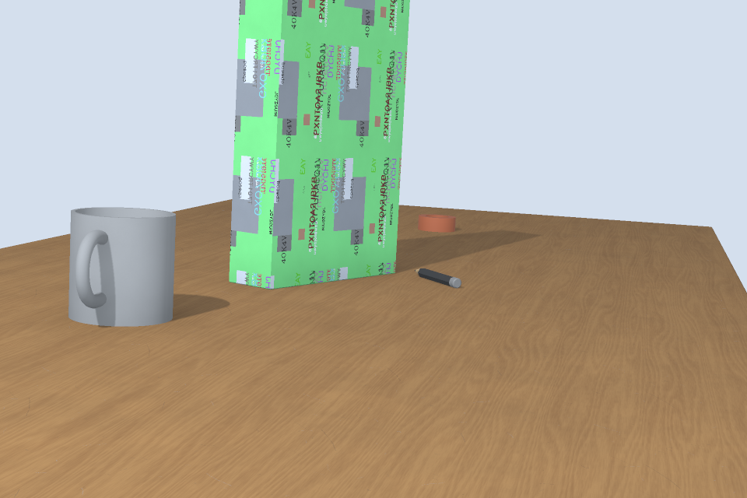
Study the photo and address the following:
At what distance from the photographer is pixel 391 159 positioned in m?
1.26

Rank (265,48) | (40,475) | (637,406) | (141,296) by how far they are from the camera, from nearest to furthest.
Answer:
1. (40,475)
2. (637,406)
3. (141,296)
4. (265,48)

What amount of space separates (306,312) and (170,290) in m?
0.12

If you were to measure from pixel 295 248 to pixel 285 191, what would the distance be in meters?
0.06

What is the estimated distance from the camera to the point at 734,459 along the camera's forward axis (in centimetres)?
65.8

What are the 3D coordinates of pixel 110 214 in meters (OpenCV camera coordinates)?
(-0.207, -0.027, 0.991)

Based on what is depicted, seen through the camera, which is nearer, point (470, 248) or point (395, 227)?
point (395, 227)

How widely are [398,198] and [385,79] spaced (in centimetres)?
12.2

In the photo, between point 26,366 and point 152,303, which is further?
point 152,303

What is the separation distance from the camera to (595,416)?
73.4cm

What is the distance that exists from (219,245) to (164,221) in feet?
1.64

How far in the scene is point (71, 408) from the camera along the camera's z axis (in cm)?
69.2

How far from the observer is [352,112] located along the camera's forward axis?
47.29 inches

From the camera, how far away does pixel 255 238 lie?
3.755ft

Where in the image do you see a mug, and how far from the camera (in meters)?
(121, 266), 0.924 meters

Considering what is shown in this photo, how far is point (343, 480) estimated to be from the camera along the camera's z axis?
1.928 feet

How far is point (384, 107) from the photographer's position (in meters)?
1.24

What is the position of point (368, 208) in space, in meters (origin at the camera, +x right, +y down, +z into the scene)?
(-0.005, -0.039, 1.237)
